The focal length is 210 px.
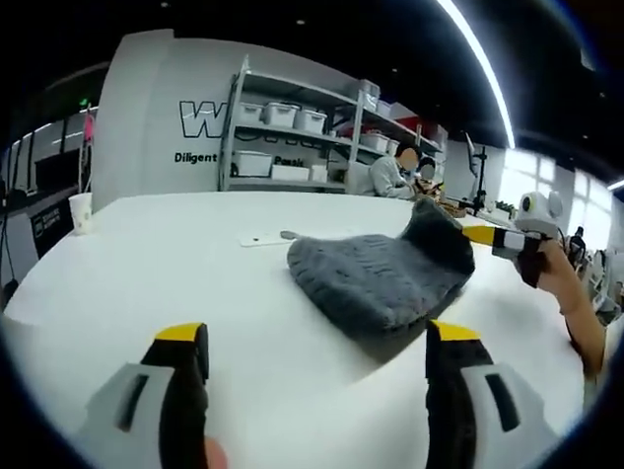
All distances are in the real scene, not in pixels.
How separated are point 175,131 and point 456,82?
409.4 centimetres

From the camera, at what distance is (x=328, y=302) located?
189 millimetres

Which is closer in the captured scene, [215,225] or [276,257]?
[276,257]

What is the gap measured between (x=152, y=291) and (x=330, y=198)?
2.787ft

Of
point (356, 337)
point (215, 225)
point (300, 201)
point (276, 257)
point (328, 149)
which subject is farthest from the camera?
point (328, 149)

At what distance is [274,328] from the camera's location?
0.576ft

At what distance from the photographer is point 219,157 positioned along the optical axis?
2.219 metres

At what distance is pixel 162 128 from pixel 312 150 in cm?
207.1

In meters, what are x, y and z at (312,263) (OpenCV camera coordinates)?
(0.001, 0.031, 0.224)

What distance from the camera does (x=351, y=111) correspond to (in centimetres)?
265.9

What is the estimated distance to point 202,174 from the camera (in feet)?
7.139

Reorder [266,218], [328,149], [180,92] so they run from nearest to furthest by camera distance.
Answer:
[266,218]
[180,92]
[328,149]

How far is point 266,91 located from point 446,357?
278.2 cm

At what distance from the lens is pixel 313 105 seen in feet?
8.573

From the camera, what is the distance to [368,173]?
167.1 centimetres

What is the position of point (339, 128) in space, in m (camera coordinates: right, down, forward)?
(0.425, -1.645, 2.939)

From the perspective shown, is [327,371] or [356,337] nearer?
[327,371]

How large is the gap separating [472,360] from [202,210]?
614mm

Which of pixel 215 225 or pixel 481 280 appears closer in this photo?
pixel 481 280

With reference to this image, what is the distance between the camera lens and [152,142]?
1.653m

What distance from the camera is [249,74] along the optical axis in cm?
151.1

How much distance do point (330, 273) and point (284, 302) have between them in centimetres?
6.0

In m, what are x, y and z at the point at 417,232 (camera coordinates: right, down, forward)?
(0.159, -0.003, 0.286)
